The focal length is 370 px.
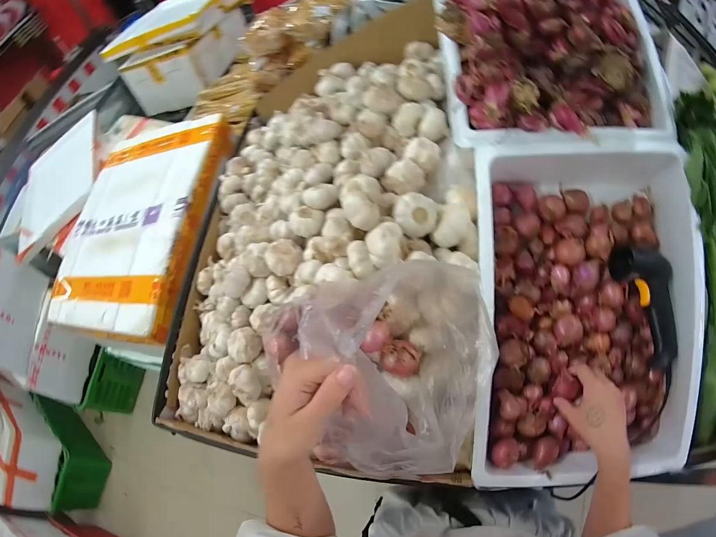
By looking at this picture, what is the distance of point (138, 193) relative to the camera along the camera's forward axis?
75.4 cm

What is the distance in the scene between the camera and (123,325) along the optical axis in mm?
608

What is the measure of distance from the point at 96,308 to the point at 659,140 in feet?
3.329

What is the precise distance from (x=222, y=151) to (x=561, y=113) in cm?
72.5

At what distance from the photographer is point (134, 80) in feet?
3.995

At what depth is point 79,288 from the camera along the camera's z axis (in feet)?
2.220

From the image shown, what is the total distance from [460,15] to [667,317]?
0.453 m

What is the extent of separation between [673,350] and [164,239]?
0.872 meters

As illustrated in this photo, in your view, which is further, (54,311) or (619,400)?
(54,311)

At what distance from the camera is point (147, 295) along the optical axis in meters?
0.617

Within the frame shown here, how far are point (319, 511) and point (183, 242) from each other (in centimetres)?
57.5

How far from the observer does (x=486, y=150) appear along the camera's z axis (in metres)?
0.394

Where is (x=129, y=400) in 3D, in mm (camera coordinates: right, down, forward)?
(-1194, 667, 1552)

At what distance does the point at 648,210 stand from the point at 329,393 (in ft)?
1.602

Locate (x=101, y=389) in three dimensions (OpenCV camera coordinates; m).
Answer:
(-1.235, 0.565, 1.378)

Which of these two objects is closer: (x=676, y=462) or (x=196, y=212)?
(x=676, y=462)

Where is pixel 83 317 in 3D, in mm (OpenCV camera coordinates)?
(-607, 104, 641)

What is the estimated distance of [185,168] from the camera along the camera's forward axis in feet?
2.445

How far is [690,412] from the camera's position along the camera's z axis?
0.914 ft

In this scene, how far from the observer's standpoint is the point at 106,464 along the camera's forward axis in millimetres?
1394
